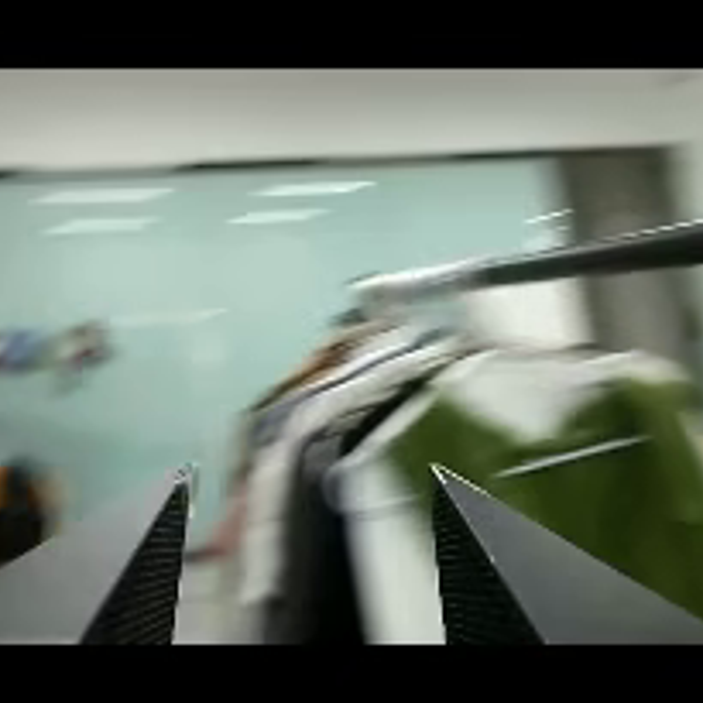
The distance between the lens and the spot at (132, 293) is 3.56 m.
The distance from the camera to the spot at (169, 310) comes out to 3.61 m.
The distance from the camera to the spot at (156, 300) is 3.59 m.
The spot at (190, 289) has a depth from the camera of 3.66 m.
